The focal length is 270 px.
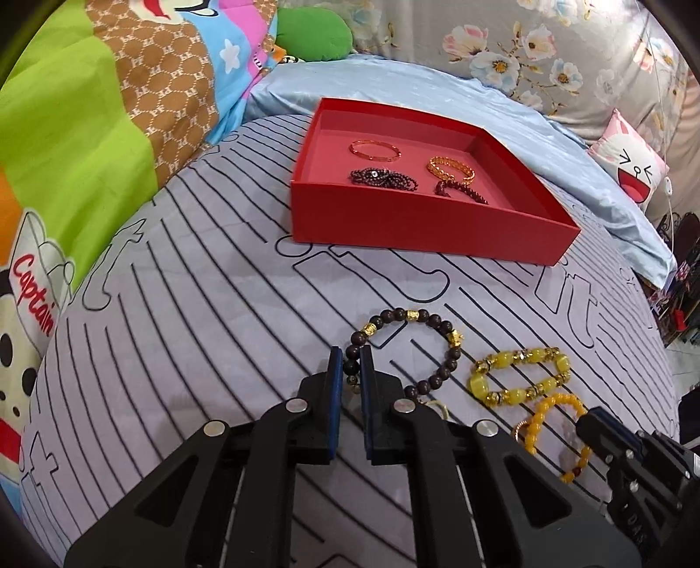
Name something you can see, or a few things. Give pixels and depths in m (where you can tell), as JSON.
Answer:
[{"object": "colourful cartoon quilt", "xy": [88, 130]}, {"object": "red tray", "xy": [419, 227], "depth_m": 0.173}, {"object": "green cushion", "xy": [315, 34]}, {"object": "dark beaded bracelet", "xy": [419, 341]}]

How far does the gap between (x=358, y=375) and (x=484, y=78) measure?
127.5 centimetres

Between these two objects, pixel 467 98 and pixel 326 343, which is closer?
pixel 326 343

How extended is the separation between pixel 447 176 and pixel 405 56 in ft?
3.228

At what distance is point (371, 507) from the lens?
0.299ft

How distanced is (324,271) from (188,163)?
0.771 feet

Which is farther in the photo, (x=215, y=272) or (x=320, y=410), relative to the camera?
(x=215, y=272)

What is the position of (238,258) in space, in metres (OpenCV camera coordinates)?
(-0.074, -0.017, 0.169)

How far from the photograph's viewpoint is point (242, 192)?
215mm

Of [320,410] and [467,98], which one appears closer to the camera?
[320,410]

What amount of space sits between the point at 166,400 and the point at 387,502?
0.121 metres

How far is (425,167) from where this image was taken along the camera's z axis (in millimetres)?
288

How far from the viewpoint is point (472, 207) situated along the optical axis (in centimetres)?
15.7

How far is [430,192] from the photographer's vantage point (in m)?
0.252

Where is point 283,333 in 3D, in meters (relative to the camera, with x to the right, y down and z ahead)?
(-0.036, 0.027, 0.142)

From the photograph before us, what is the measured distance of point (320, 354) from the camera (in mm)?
138

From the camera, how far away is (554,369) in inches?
5.67

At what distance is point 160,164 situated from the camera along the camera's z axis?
21.2cm
